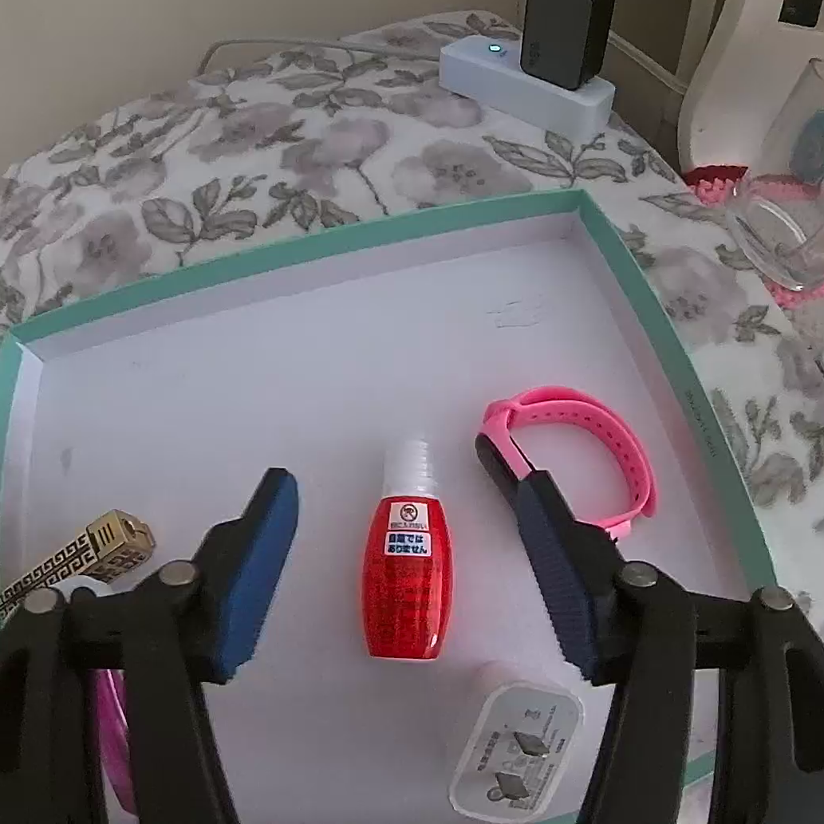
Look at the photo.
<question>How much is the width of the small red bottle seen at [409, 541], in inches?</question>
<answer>1.0 in</answer>
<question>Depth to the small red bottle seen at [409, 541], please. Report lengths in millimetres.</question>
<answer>140 mm</answer>
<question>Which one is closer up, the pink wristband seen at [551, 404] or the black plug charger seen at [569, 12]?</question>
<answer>the pink wristband</answer>
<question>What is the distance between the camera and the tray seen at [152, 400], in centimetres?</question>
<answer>19.6 cm</answer>
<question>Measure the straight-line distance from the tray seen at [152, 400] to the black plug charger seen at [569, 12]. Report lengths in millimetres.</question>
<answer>290 mm</answer>
